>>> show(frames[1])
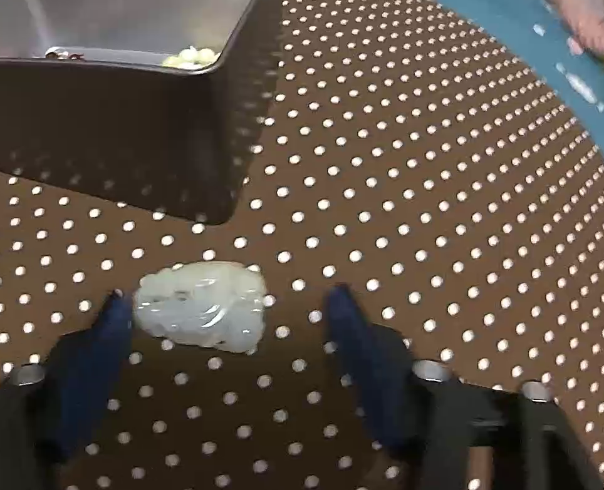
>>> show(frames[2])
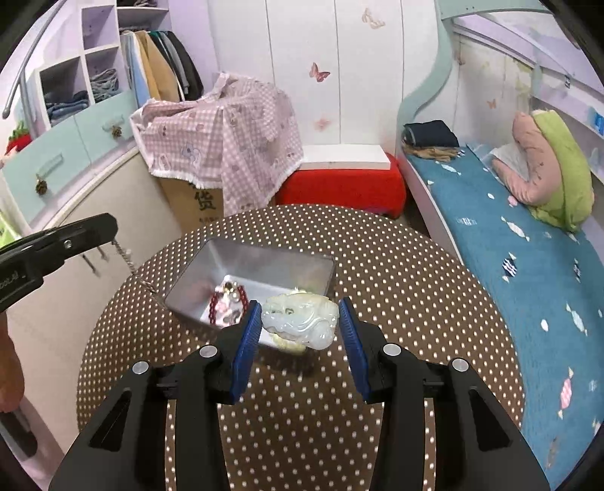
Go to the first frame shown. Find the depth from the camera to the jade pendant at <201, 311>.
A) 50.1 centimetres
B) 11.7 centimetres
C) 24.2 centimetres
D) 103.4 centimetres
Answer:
B
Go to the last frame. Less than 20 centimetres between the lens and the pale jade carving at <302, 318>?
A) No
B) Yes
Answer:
B
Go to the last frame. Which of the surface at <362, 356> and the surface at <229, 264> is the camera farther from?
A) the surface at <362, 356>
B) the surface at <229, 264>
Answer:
B
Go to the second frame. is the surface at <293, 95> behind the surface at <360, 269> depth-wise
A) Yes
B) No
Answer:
A
